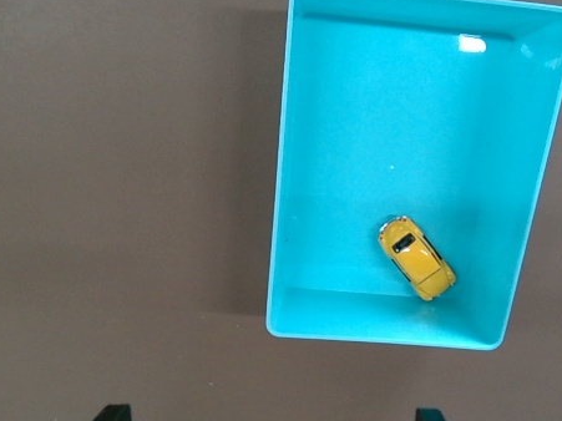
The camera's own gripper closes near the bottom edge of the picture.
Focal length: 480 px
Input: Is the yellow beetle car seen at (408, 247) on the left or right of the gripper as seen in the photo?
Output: right
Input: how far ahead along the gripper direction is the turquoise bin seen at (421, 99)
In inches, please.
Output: 14
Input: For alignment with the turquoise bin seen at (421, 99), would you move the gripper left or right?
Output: right
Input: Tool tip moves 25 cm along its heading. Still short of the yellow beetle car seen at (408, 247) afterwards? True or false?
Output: true
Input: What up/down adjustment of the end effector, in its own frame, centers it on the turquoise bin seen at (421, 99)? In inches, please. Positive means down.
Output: -7
